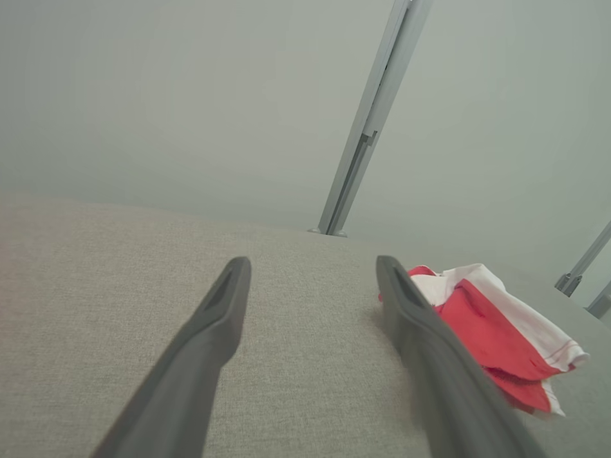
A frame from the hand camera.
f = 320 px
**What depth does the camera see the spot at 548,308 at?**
approximately 18.3 in

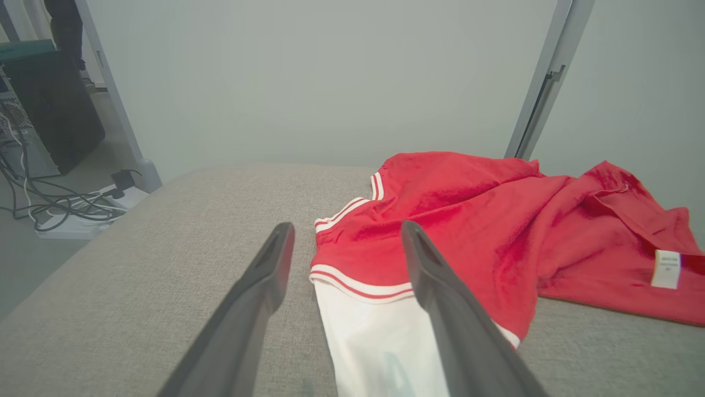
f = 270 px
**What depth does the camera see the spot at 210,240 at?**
approximately 10.6 in

